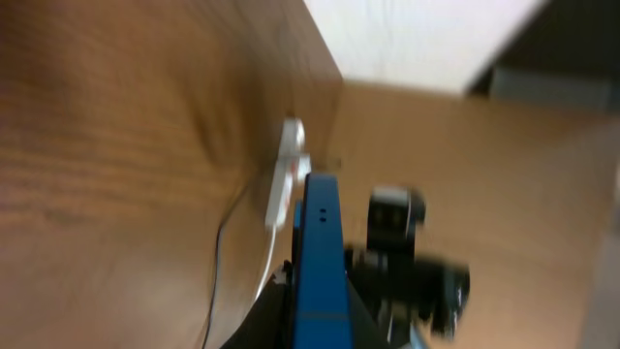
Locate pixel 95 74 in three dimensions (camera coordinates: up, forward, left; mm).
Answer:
(71, 219, 153)

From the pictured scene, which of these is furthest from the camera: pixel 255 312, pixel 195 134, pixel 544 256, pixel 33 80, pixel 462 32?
pixel 544 256

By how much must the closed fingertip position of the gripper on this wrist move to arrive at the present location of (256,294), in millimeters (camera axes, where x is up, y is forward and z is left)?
(-217, 563, 117)

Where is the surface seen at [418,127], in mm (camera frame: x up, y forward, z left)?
(141, 941, -318)

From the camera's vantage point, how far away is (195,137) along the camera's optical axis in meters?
0.346

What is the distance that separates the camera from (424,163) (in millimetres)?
934

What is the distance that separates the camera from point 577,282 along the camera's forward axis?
820 mm

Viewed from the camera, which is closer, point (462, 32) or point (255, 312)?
point (255, 312)

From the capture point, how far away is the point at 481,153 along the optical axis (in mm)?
891

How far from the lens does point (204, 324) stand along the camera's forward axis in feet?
1.523

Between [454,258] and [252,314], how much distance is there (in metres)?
0.964

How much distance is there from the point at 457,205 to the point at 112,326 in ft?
2.842

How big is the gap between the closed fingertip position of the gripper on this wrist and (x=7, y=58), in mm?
206

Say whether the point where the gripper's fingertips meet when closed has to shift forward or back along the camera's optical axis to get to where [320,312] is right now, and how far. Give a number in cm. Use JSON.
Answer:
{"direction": "back", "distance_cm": 2.8}

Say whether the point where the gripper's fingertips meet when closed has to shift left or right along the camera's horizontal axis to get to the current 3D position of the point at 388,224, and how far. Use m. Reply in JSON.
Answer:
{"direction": "right", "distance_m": 0.080}

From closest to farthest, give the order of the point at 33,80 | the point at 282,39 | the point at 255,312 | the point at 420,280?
the point at 255,312 < the point at 33,80 < the point at 420,280 < the point at 282,39

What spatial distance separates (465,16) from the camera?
505 mm

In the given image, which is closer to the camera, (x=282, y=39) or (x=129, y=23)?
(x=129, y=23)

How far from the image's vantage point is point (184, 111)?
31.9 cm

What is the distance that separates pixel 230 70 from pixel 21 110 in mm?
231

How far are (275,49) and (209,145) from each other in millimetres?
208

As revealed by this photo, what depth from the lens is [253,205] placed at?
54.5cm

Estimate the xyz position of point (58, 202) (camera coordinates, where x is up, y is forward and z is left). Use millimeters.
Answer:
(-19, 214, 174)

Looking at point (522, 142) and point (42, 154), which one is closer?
point (42, 154)

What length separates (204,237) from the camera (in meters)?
0.410

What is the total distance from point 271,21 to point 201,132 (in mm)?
217

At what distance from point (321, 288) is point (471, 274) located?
971 millimetres
